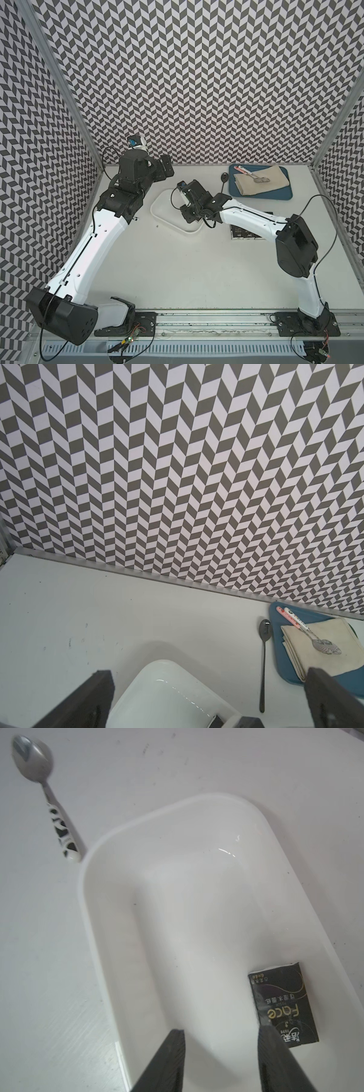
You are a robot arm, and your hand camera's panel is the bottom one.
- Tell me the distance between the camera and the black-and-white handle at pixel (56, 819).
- 10.0 inches
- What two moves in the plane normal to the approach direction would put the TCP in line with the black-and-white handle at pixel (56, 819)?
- 7.4 inches left, 2.9 inches up
